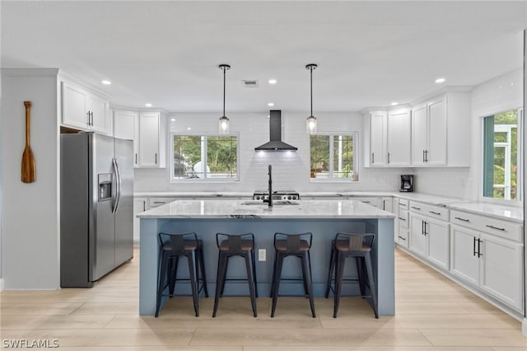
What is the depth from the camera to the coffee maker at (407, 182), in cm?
574.0
